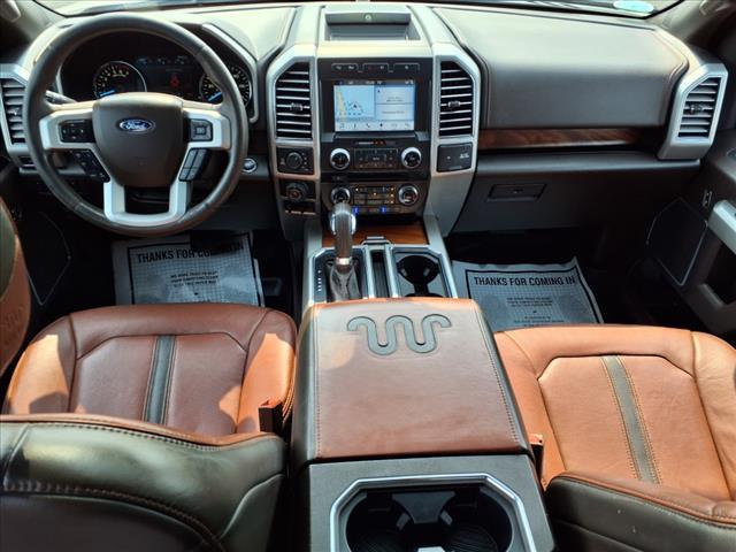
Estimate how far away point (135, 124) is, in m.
0.990
